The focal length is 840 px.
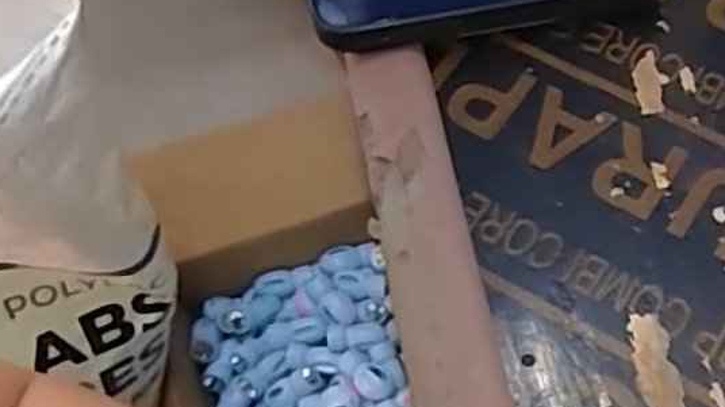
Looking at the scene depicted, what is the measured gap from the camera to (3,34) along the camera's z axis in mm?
635

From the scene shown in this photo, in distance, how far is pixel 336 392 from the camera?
93.4cm

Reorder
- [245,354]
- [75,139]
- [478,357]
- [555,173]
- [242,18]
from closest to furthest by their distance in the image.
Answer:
[478,357] → [555,173] → [75,139] → [245,354] → [242,18]

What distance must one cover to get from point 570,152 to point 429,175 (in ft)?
0.186

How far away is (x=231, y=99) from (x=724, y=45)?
114.3 cm

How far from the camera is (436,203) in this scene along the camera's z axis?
0.322 metres

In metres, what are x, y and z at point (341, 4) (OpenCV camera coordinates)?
(-0.006, -0.077, 0.347)

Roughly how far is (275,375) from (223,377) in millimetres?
57

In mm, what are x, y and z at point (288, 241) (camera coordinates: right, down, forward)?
(-78, 45, 988)

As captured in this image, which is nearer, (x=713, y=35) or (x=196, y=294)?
(x=713, y=35)

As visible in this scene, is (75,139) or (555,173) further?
(75,139)

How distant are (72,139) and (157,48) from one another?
854 millimetres

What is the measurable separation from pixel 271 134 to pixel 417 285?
2.450 feet

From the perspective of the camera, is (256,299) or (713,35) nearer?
(713,35)

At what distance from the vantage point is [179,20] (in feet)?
4.519

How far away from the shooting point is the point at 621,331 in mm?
287

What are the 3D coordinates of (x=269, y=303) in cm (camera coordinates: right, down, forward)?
(-10.2, 11.9, 101.3)

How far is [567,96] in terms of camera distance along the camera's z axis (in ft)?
1.105

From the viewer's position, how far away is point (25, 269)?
70.2cm

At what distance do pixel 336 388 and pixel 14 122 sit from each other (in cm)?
49.8

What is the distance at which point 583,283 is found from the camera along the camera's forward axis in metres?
0.298

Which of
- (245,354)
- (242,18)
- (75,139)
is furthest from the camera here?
(242,18)

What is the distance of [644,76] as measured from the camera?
336 mm
